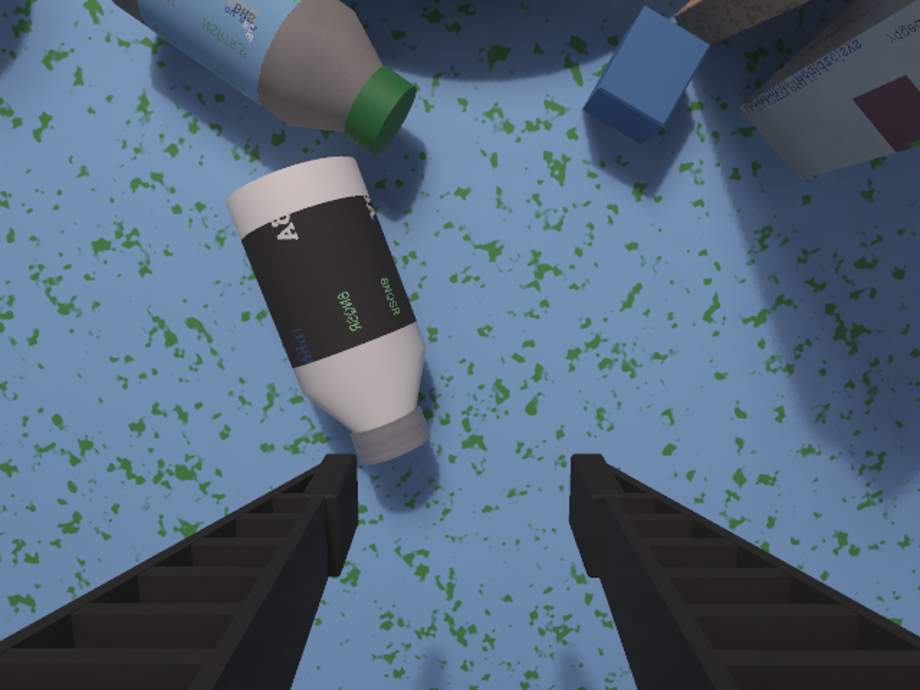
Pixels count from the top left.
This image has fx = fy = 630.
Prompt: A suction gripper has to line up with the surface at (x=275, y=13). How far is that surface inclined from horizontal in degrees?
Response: 7

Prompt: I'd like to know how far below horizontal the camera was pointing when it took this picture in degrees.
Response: 84

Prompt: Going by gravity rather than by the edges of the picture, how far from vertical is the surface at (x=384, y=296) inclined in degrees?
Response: 41

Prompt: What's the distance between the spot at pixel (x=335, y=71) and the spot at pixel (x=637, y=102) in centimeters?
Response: 11.1

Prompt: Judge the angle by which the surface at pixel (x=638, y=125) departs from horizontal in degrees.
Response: 90

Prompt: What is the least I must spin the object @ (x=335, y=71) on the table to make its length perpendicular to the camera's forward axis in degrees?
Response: 34

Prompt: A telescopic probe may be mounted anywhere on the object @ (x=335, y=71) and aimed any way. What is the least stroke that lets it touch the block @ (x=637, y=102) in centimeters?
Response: 6.8

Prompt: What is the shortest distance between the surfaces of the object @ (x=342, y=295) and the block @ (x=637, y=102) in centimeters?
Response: 9.5

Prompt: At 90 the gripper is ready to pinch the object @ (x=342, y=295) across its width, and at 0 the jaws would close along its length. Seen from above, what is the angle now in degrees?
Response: 70

